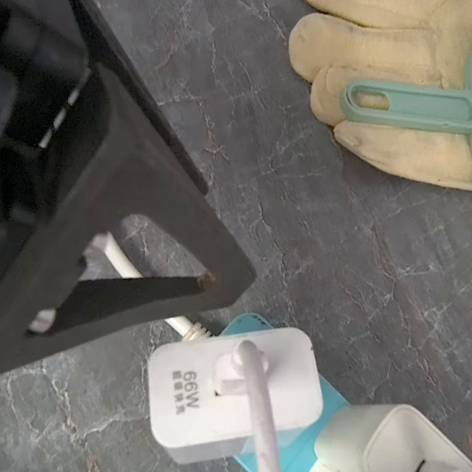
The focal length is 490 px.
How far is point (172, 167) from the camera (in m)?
0.11
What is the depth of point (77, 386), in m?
0.22
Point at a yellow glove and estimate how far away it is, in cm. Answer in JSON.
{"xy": [395, 28], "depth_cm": 29.4}
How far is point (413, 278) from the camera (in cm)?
26.0
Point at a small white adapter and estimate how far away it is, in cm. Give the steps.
Position in the image: (202, 426)
Edges: (149, 406), (320, 384)
Size in the image = √((320 − 149)² + (406 − 384)²) = 172 px
Physical size ≈ 4.7 cm
Distance = focal length × physical size ÷ size in the image = 490 × 4.7 ÷ 172 = 13.4 cm
